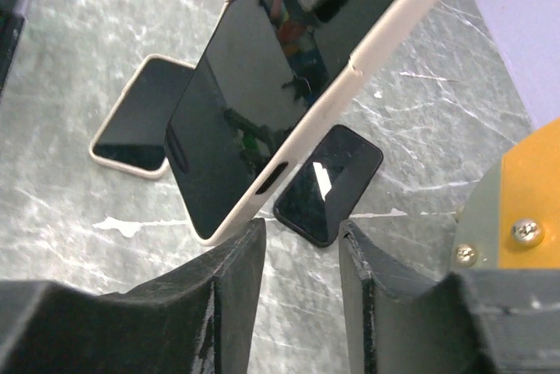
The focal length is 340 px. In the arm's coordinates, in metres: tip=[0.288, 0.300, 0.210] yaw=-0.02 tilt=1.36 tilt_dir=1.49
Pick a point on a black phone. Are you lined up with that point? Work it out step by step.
Black phone: at (316, 202)
Going straight down, the gripper lands at: (254, 298)
Offset right in the picture ≈ 0.058 m
Offset up in the picture ≈ 0.102 m
Picture right, in the arm's axes = (cos(yaw), sin(yaw)) = (cos(-0.02), sin(-0.02)) = (1.000, -0.020)
Picture up, in the arm's axes = (-sin(yaw), cos(yaw)) = (0.020, 1.000)
Move = offset right * picture right + offset up * picture up = 0.058 * (1.000, -0.020) + 0.102 * (0.020, 1.000) = (0.060, 0.101) m
New position = tip + move = (0.288, 0.300) + (0.060, 0.101) = (0.348, 0.401) m
Distance to move = sqrt(0.060^2 + 0.101^2) = 0.117 m
Lined up (within 0.02 m)? 0.117 >= 0.02, so no
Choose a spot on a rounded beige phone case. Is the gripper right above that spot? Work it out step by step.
Rounded beige phone case: at (108, 163)
Going straight down, the gripper lands at: (254, 298)
Offset right in the picture ≈ -0.155 m
Offset up in the picture ≈ 0.119 m
Picture right, in the arm's axes = (cos(yaw), sin(yaw)) = (cos(-0.02), sin(-0.02)) = (1.000, -0.020)
Picture up, in the arm's axes = (-sin(yaw), cos(yaw)) = (0.020, 1.000)
Move = offset right * picture right + offset up * picture up = -0.155 * (1.000, -0.020) + 0.119 * (0.020, 1.000) = (-0.153, 0.122) m
New position = tip + move = (0.288, 0.300) + (-0.153, 0.122) = (0.135, 0.422) m
Distance to move = sqrt((-0.153)^2 + 0.122^2) = 0.196 m
Lined up (within 0.02 m)? 0.196 >= 0.02, so no
